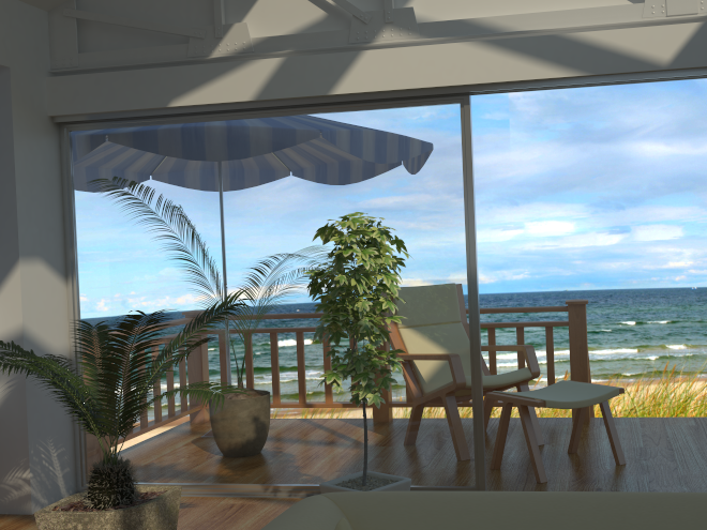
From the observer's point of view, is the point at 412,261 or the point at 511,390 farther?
the point at 511,390

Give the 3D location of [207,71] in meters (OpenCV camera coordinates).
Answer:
(-0.73, -0.97, 4.81)

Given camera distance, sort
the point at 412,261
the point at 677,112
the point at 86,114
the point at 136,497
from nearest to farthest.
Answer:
the point at 136,497 < the point at 412,261 < the point at 86,114 < the point at 677,112

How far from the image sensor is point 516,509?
219 cm

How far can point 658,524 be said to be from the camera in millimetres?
2070

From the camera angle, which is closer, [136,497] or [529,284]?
[136,497]

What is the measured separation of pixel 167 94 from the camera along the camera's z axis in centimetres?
487

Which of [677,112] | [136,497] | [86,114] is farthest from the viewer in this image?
[677,112]

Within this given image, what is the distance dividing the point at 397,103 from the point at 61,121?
179cm

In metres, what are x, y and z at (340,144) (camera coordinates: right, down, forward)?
(-0.07, -0.61, 4.77)

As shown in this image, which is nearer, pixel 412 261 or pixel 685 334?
pixel 412 261

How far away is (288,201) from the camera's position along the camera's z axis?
15.9 ft

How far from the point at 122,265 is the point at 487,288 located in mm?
6494

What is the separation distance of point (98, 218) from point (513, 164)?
21.9ft

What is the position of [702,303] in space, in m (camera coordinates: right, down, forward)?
(3.93, 0.43, 10.48)

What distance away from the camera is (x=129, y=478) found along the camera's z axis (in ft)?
13.3

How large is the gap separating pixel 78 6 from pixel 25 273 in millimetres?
1439

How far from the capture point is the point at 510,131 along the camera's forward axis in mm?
10889

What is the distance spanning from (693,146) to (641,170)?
0.63 meters

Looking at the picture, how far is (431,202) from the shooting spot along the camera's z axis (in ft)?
15.3

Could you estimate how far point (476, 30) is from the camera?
14.7 ft

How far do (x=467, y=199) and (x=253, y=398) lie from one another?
1.50 meters

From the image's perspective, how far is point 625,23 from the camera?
4284mm
